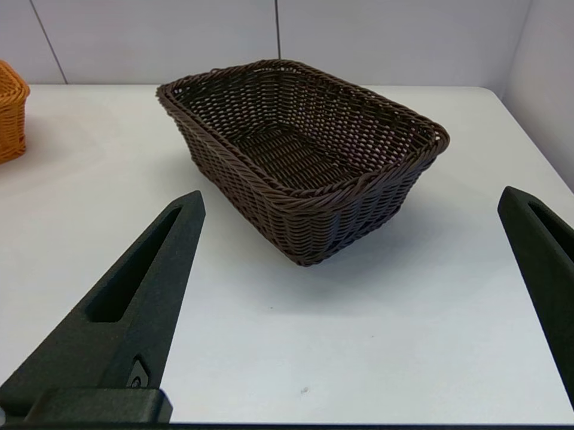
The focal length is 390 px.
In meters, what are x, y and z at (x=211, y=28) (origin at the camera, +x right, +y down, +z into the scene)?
(-0.124, -0.314, 0.659)

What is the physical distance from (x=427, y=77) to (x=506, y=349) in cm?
54.0

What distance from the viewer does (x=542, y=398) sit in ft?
0.782

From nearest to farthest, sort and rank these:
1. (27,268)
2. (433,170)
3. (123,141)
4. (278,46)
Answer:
(27,268)
(433,170)
(123,141)
(278,46)

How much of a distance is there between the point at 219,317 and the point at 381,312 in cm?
13.0

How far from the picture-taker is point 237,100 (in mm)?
513

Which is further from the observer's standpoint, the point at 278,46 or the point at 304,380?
the point at 278,46

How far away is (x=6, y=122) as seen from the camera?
51.4cm

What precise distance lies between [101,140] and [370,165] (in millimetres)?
401

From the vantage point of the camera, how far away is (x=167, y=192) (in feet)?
1.529

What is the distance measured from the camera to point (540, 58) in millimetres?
552

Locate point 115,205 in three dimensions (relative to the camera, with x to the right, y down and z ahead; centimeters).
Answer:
(-19.2, -1.0, 45.1)

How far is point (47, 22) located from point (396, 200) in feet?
2.219

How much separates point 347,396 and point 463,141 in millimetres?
403

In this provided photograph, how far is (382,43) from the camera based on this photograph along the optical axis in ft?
2.111

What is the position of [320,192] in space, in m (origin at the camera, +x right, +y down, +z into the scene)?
(0.026, -0.017, 0.292)

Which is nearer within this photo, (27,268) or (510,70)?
(27,268)

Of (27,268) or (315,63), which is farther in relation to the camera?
(315,63)

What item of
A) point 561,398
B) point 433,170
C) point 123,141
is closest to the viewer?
point 561,398

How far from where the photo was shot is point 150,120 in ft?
2.078

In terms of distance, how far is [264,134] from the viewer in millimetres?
538

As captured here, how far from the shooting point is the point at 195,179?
0.483 m
